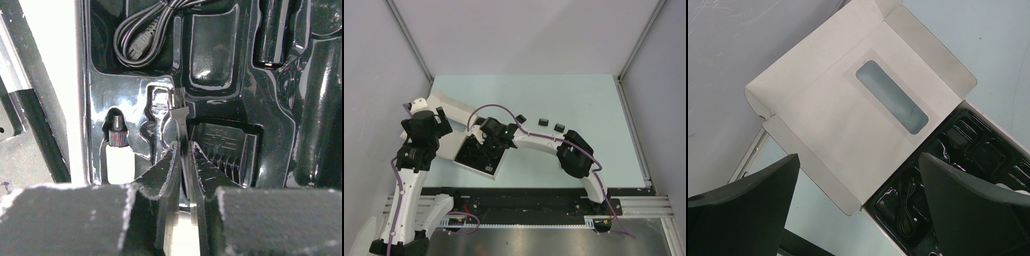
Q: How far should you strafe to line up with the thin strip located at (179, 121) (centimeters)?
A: left by 0.3
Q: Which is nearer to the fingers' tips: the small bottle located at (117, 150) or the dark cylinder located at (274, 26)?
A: small bottle
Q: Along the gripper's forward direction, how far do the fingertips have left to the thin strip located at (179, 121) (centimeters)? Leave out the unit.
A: 1.0
